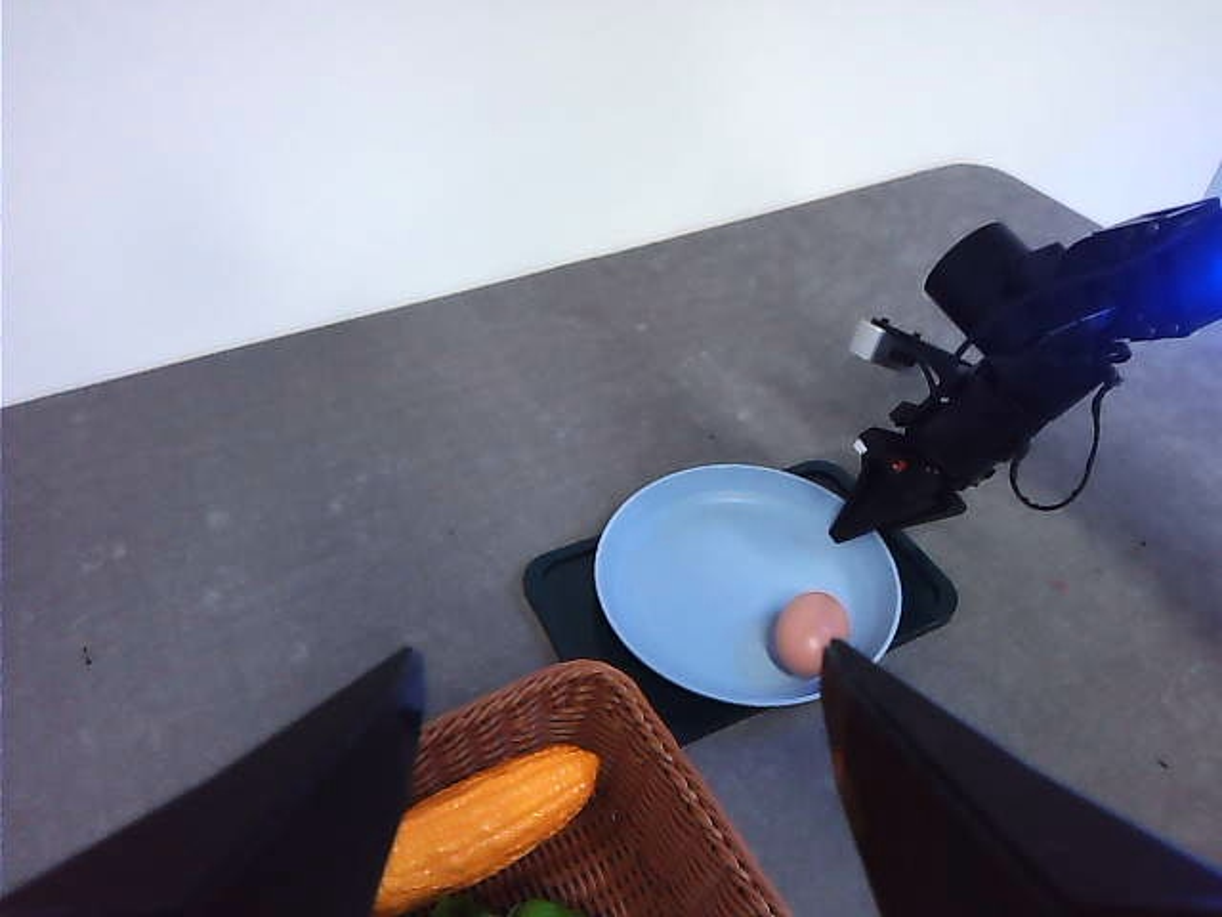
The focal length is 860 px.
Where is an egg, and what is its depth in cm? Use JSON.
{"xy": [808, 631], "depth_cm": 55.9}
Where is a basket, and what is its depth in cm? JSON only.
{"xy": [575, 725], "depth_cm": 49.3}
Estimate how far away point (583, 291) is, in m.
0.892
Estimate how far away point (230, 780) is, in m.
0.087
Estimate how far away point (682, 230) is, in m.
0.985
